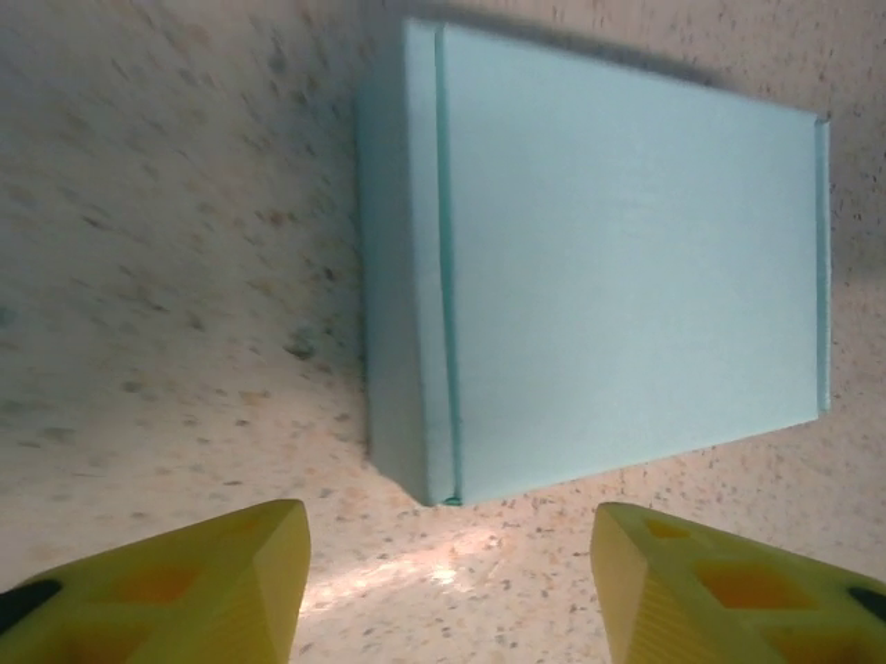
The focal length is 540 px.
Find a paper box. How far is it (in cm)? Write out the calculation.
Position in the image: (623, 277)
Edges: (592, 58), (596, 471)
Apparent size = √((596 - 592)² + (471 - 58)²) = 413 px
True size ≈ 10.2 cm
Depth = focal length × true size / apparent size = 540 × 10.2 / 413 = 13.3 cm
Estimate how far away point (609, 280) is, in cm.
13.5
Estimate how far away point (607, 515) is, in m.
0.085
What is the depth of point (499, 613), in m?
0.173
